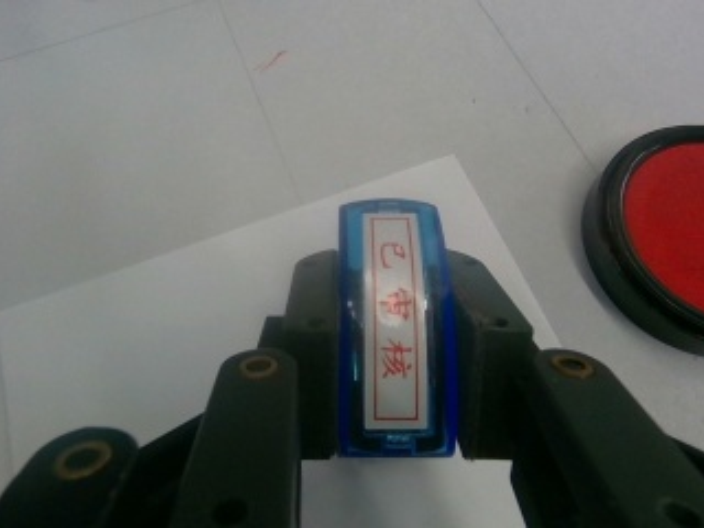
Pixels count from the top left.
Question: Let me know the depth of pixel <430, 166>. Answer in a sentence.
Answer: I'd estimate 0.16 meters.

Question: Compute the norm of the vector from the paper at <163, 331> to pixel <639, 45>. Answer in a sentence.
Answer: The distance is about 0.19 meters.

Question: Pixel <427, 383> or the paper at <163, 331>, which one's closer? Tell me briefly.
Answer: Pixel <427, 383>, it seems.

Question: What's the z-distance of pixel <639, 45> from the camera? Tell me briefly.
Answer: 0.17 meters from the camera.

